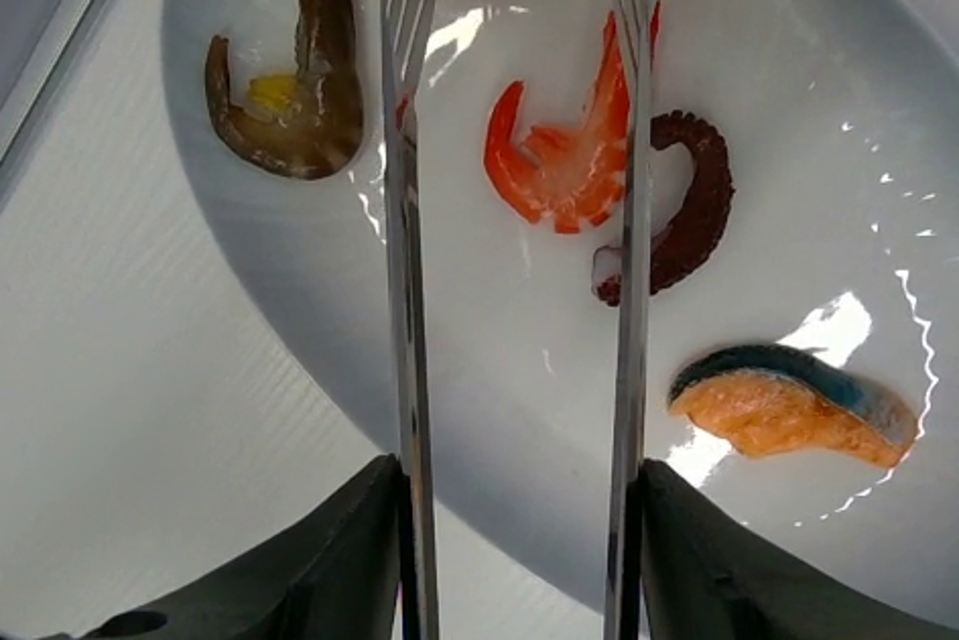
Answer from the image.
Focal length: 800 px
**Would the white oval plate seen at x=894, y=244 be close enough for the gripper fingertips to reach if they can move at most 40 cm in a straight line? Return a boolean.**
true

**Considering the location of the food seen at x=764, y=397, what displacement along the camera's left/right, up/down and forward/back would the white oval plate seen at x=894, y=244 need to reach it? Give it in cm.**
left: 3.7 cm / down: 4.7 cm / forward: 1.2 cm

